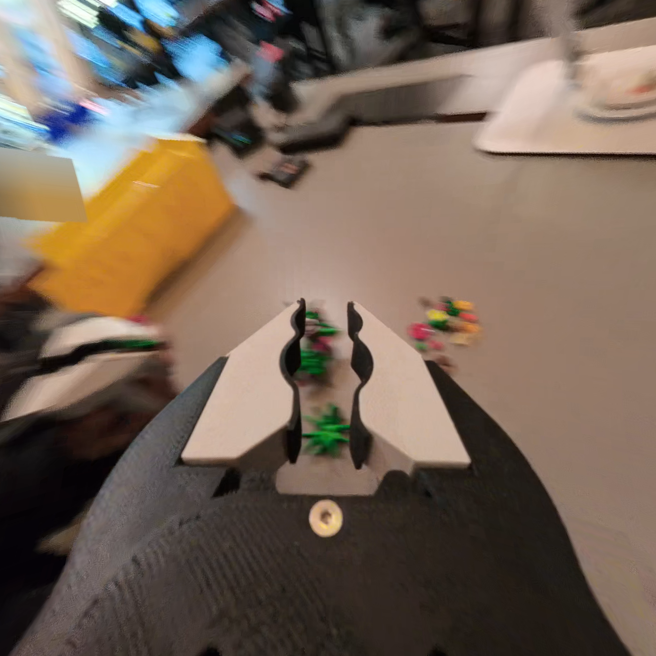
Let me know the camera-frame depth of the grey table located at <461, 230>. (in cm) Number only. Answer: 26.2
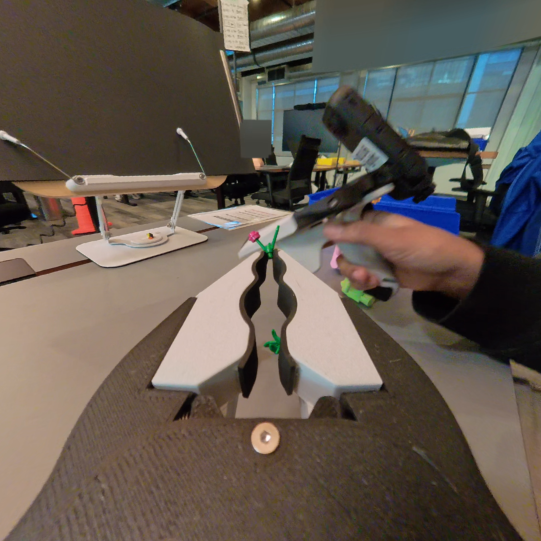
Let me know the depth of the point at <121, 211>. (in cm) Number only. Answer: 363.9
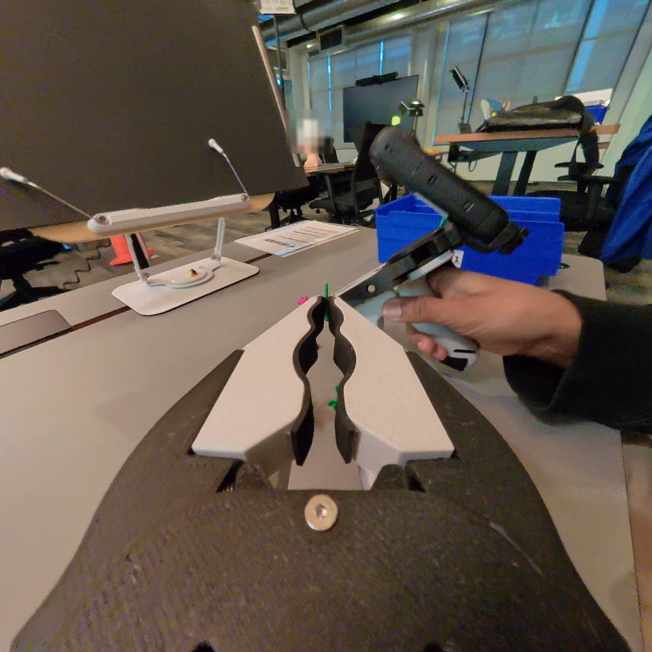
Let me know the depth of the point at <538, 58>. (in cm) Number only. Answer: 476.9
